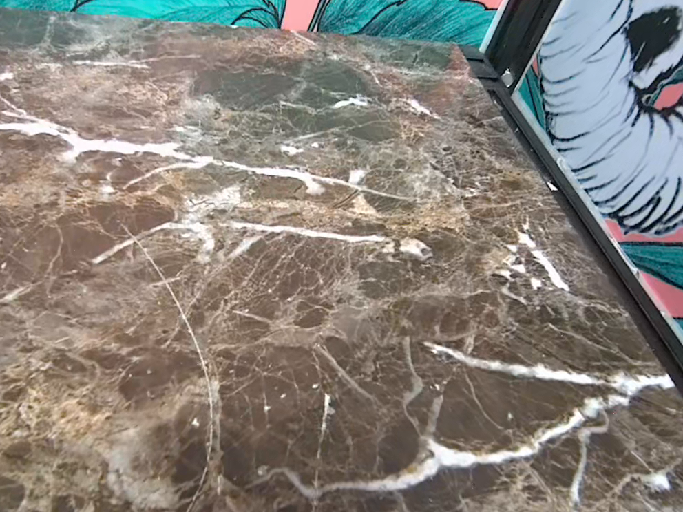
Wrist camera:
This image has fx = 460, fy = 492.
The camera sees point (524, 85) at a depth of 474 millimetres.
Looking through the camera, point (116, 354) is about 175 millimetres away.
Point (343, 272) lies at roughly 230 millimetres from the camera.
